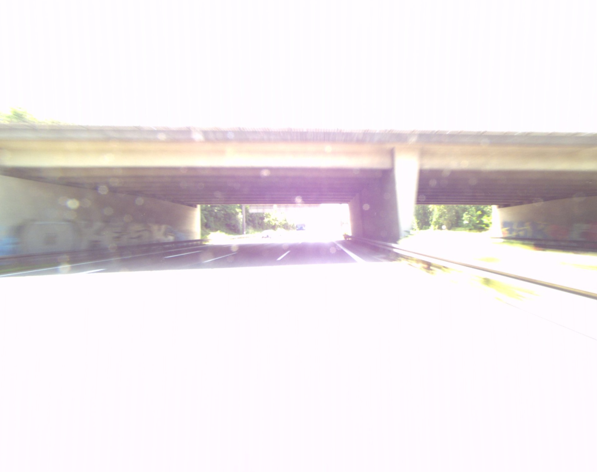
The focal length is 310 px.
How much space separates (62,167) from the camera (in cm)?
1643

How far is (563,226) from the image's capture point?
30.4m

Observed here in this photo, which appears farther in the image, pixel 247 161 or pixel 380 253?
pixel 380 253

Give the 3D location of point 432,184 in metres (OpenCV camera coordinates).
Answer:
(10.01, -3.83, 21.91)

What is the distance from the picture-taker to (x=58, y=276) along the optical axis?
43.6ft

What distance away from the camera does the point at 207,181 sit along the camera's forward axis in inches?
863

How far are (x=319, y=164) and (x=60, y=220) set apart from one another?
16806 mm

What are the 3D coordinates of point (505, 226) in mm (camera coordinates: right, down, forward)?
(28591, -1226, 40208)

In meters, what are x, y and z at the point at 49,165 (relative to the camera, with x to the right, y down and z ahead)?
(-12.66, -3.61, 16.41)

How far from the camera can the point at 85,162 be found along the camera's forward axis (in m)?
16.4

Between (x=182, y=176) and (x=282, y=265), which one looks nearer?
(x=282, y=265)

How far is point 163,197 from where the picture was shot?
33614mm

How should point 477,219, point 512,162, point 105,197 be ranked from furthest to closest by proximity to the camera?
point 477,219 > point 105,197 > point 512,162

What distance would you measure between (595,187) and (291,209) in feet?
159

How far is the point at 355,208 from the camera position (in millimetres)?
35000

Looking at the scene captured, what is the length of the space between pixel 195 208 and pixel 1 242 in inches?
981

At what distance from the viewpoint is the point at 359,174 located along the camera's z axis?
19.1 metres

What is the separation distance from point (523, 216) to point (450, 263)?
3845 cm

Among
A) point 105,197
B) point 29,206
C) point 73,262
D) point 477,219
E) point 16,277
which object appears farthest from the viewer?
point 477,219

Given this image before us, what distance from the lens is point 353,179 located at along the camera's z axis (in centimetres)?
2192

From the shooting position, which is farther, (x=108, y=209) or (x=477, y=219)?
(x=477, y=219)

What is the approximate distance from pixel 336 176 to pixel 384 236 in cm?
511

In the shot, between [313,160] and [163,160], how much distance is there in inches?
309
